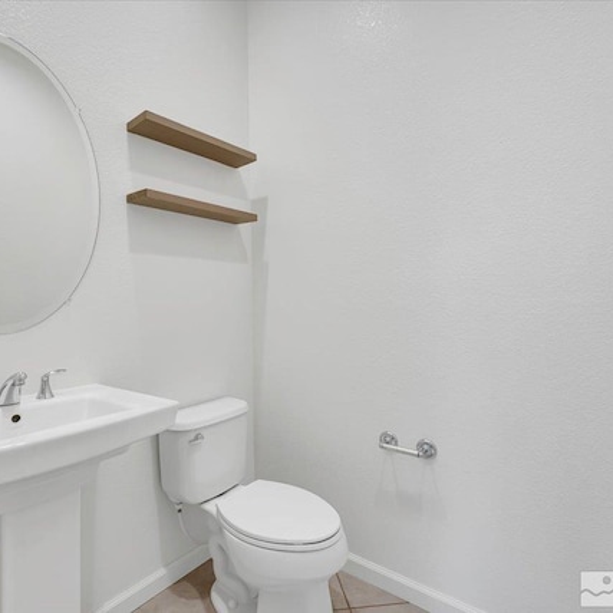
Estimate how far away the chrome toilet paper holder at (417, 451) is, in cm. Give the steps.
Opposite edges: (378, 439), (437, 452)
Real size ~ 22.8 cm
Size in the image = sqrt((437 - 378)**2 + (452 - 439)**2) = 60 px
Focal length ~ 410 px
Distance from the camera = focal length * real size / size in the image = 410 * 22.8 / 60 = 155.8 cm
